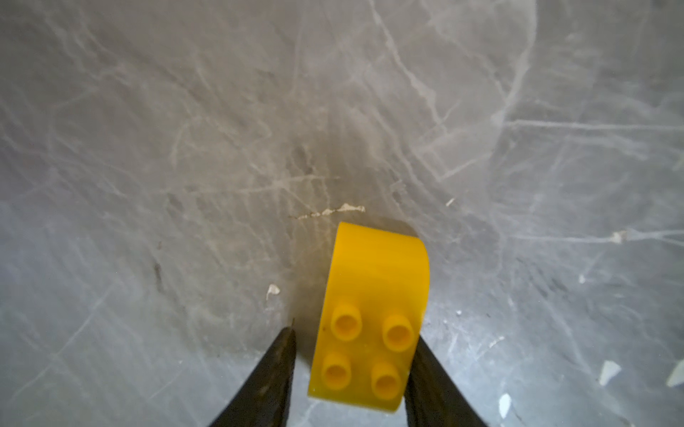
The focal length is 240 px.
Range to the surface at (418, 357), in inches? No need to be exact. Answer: about 3 in
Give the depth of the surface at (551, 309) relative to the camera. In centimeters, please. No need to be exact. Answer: about 9 cm
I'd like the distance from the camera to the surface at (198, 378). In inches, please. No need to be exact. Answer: about 4 in
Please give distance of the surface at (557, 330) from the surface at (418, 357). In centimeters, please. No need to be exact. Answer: about 7 cm
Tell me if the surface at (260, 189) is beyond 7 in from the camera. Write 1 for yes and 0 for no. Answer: 0
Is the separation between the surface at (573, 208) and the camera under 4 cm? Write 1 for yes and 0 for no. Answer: 0
